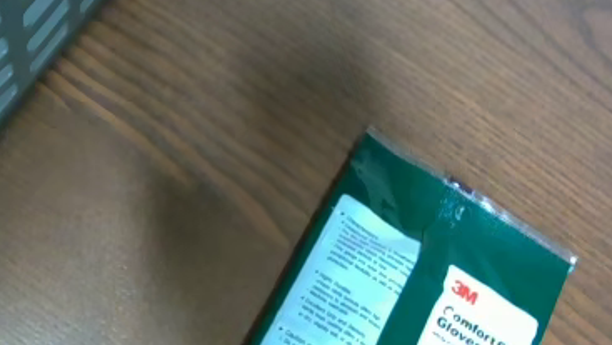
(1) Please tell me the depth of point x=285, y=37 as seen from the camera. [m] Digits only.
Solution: 0.32
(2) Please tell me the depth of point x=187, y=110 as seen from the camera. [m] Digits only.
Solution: 0.29
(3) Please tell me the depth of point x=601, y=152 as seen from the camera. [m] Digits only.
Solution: 0.37
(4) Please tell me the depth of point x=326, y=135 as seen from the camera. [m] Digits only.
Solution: 0.32
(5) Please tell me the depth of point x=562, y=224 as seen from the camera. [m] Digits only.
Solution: 0.35
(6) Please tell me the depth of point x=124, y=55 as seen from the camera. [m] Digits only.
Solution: 0.29
